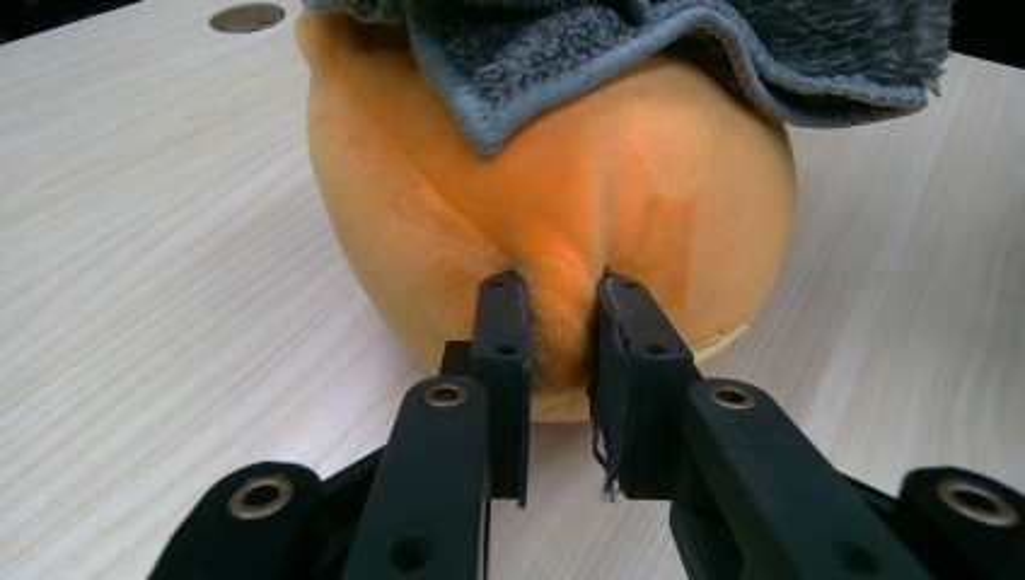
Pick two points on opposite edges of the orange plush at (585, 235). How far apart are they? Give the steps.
True span ~ 10.6 cm
Edges: (324, 202), (782, 260)
Apparent span = sqrt((782 - 324)**2 + (260 - 202)**2) = 462 px
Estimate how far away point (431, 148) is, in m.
0.098
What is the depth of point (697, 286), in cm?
10.5
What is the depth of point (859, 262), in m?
0.215
